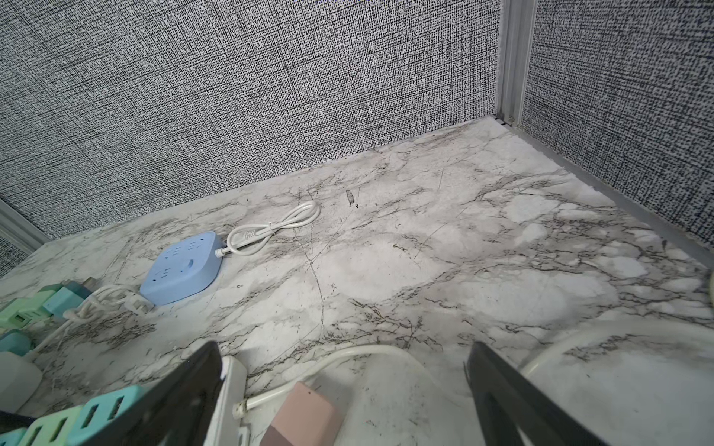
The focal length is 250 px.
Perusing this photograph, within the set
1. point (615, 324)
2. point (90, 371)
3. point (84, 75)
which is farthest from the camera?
point (84, 75)

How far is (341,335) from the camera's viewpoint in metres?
0.248

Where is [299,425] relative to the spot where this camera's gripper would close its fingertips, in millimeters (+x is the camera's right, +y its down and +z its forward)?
(-35, 90, 85)

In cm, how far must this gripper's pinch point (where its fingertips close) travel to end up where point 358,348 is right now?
14.5

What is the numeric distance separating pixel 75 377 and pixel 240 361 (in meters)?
0.229

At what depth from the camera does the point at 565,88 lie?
393 mm

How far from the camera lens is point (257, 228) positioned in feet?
1.432

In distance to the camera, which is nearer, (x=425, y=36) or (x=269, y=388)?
(x=269, y=388)

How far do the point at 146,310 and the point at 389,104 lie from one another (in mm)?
500

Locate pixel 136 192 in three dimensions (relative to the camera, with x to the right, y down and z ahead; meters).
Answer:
(-0.494, -0.052, 0.581)

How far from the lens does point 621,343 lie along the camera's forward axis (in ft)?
0.599

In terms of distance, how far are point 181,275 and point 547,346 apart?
1.343 ft

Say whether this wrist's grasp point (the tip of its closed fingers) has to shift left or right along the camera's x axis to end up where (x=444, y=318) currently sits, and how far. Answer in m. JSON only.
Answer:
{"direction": "right", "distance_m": 0.089}

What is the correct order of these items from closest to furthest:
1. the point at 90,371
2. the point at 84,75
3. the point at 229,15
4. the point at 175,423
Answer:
the point at 175,423
the point at 90,371
the point at 229,15
the point at 84,75

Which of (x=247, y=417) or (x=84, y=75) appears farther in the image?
(x=84, y=75)

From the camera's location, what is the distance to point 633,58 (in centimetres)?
29.3

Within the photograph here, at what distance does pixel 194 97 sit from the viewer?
47.1 cm

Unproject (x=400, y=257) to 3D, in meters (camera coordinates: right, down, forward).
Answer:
(0.063, 0.046, 0.299)

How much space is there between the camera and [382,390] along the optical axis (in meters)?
0.203

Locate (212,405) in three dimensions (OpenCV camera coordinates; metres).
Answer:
(-0.049, 0.063, 0.090)

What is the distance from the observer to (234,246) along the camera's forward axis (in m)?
0.381

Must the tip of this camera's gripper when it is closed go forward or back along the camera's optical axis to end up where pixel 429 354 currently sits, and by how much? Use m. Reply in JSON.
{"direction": "forward", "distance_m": 0.118}

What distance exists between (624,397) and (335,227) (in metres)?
0.307

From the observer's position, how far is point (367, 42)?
418mm

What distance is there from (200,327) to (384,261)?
237 millimetres

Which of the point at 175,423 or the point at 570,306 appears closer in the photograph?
the point at 175,423

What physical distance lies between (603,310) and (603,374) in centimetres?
5.1
